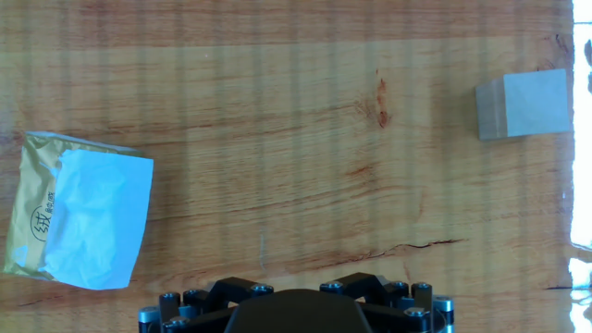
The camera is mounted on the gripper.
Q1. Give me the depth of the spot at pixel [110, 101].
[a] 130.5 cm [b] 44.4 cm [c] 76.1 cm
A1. b

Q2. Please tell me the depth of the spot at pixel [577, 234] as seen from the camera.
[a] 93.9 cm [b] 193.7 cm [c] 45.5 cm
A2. c

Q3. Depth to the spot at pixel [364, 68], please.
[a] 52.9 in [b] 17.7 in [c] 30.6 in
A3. b

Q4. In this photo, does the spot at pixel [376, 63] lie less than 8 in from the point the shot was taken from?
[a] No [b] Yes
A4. a

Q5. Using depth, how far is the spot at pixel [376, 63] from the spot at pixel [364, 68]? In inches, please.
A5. 0.5 in

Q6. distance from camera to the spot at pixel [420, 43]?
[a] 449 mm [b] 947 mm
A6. a

